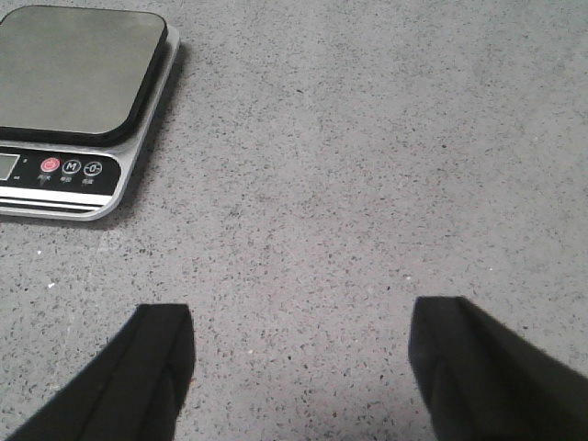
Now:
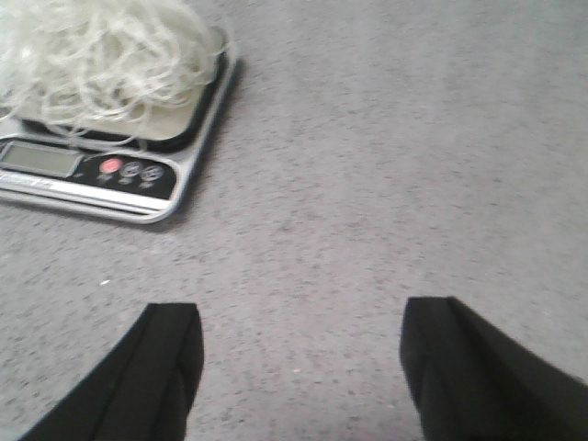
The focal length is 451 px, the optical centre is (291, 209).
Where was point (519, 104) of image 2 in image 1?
[468, 68]
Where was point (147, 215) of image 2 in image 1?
[91, 212]
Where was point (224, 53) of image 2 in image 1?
[165, 40]
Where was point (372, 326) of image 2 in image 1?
[328, 303]
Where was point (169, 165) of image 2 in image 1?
[112, 159]
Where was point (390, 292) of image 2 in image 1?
[345, 267]
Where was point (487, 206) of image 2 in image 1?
[439, 173]
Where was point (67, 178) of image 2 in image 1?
[7, 182]
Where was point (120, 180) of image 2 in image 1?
[61, 179]
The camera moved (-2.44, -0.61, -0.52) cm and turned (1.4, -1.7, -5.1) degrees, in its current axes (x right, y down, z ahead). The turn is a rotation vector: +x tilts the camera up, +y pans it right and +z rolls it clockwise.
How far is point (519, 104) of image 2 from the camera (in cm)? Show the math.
In image 1: (468, 68)
Lens distortion: small
With the camera's turn undone = (468, 68) rotated by (-1.4, 1.7, 5.1) degrees = (494, 95)
Shift in x = 494 - 519 = -25 px
Pixels from centre = 494 - 291 = 203 px
Depth = (focal length * move right - pixels from centre * move ahead) / shift = (451 * (-2.44) - 203 * (-0.52)) / (-25) = (-1100.44 - (-105.56)) / (-25) = -994.88 / (-25) = 39.8 cm
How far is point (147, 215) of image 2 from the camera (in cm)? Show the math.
In image 1: (91, 212)
Lens distortion: small
With the camera's turn undone = (91, 212) rotated by (-1.4, 1.7, 5.1) degrees = (107, 206)
Shift in x = 107 - 147 = -40 px
Pixels from centre = 107 - 291 = -184 px
Depth = (focal length * move right - pixels from centre * move ahead) / shift = (451 * (-2.44) - (-184) * (-0.52)) / (-40) = (-1100.44 - 95.68) / (-40) = -1196.12 / (-40) = 29.9 cm
